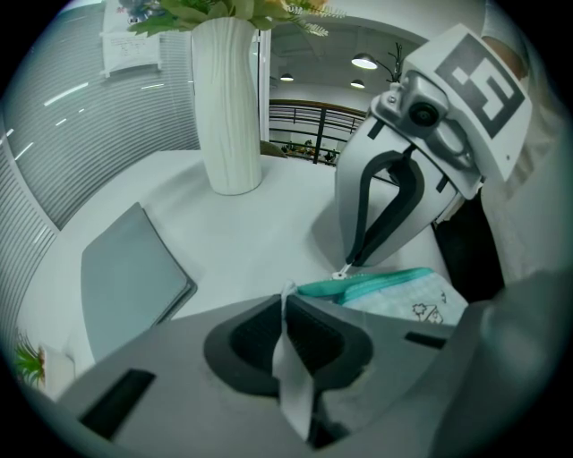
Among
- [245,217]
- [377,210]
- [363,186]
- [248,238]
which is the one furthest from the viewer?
[377,210]

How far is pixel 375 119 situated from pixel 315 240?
0.125 m

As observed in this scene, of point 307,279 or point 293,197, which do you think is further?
point 293,197

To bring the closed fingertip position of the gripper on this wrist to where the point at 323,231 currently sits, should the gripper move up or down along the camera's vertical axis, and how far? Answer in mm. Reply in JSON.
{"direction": "up", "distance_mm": 50}

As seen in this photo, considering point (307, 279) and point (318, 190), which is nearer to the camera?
point (307, 279)

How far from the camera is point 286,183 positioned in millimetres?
228

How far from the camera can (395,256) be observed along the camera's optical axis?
136mm

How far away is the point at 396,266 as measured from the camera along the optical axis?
0.127m

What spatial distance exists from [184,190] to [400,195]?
0.308 metres

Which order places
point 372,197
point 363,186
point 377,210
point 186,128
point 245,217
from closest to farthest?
point 363,186
point 245,217
point 377,210
point 372,197
point 186,128

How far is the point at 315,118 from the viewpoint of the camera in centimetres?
245.3

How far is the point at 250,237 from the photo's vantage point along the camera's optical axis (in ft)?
0.483

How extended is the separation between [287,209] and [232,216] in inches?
2.92

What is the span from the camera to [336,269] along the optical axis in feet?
0.411

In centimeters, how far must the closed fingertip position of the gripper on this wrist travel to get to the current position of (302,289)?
1.1

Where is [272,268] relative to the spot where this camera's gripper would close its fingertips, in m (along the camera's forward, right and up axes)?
(0.014, -0.021, 0.015)

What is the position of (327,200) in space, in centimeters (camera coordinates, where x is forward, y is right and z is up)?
(20.1, 6.4, 4.2)

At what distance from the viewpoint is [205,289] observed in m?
0.105

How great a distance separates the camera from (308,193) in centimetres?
21.1

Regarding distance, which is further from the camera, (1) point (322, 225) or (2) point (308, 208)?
(2) point (308, 208)

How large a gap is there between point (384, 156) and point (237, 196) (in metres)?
0.189

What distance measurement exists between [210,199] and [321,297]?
0.201 meters

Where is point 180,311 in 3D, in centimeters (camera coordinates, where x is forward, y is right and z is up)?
(8.8, -9.1, -7.2)

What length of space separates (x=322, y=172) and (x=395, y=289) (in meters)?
0.249

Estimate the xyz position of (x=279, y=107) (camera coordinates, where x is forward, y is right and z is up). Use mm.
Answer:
(2444, -139, 2716)

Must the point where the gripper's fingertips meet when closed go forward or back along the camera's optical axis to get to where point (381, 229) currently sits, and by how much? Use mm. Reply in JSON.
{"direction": "back", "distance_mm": 19}

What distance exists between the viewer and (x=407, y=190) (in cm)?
8.0
